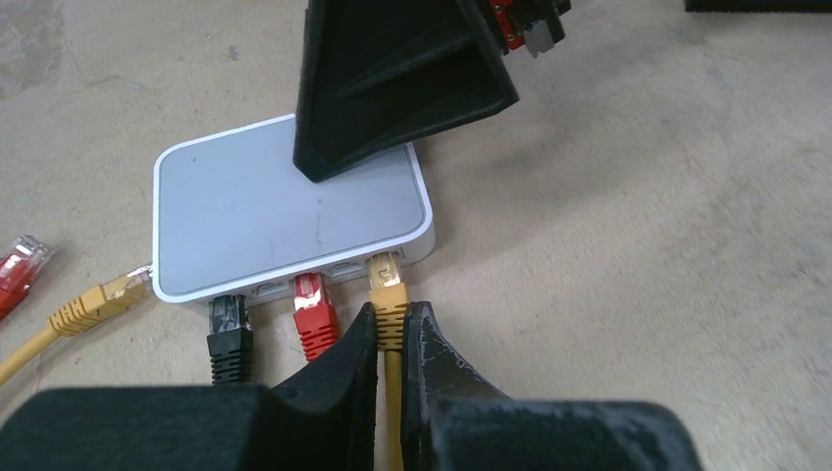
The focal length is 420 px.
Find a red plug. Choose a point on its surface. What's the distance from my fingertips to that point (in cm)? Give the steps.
Where the fingertips would meet: at (399, 308), depth ≈ 14.8 cm
Red plug: at (316, 321), depth ≈ 14.4 cm
Ahead = object depth − fingertip depth = 14.4 − 14.8 = -0.4 cm
Right of the fingertips ≈ -2.8 cm
Down from the fingertips ≈ 0.4 cm
Distance = √(ahead² + right² + down²) = √((-0.4)² + (-2.8)² + 0.4²) = 2.9 cm
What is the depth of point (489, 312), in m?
0.158
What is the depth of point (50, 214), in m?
0.191
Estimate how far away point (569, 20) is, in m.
0.208
